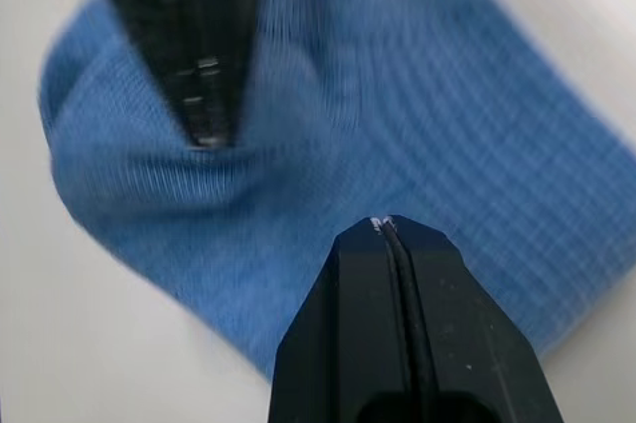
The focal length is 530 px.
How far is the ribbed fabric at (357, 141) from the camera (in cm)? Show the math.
Physical span ≈ 10.3 cm
Opposite edges: (175, 297), (507, 13)
Span in the image = √((507 - 175)² + (297 - 13)²) = 437 px
Distance from the camera = focal length × physical span / span in the image = 530 × 10.3 / 437 = 12.5 cm
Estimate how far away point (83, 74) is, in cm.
10.0
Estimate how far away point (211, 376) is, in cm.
11.1
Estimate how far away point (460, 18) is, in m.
0.130
